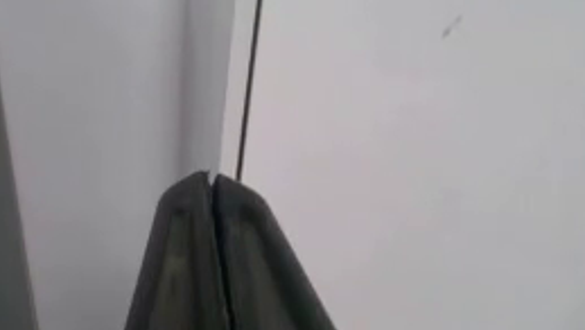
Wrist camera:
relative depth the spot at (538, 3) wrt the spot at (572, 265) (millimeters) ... -99
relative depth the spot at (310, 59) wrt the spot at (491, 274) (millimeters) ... -97
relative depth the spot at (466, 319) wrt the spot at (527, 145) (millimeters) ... 73
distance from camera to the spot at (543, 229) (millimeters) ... 379
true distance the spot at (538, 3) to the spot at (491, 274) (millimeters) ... 150
